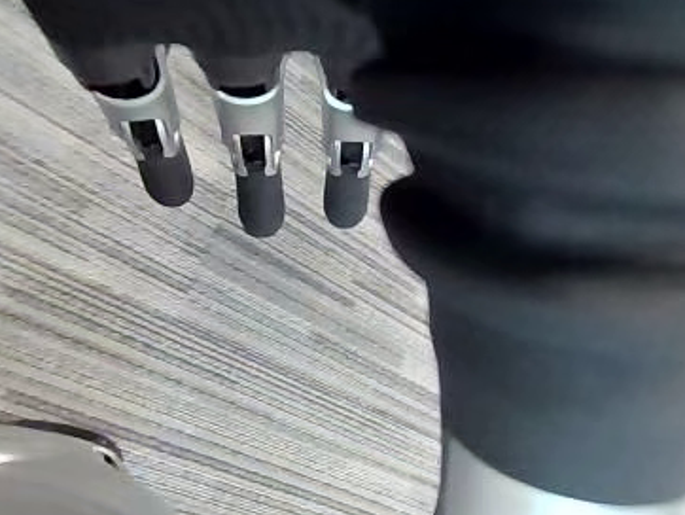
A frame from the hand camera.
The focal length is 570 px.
In the comparison between the surface at <343, 97> and the surface at <91, 322>, the closer to the camera is the surface at <343, 97>.
Depth-wise, the surface at <17, 383> exceeds the surface at <260, 118> by 35.2 cm.
The surface at <260, 118> and the surface at <343, 97> are 2.6 cm apart.
From the camera's viewpoint, the farther of the surface at <44, 275> and the surface at <523, 506> is the surface at <44, 275>.
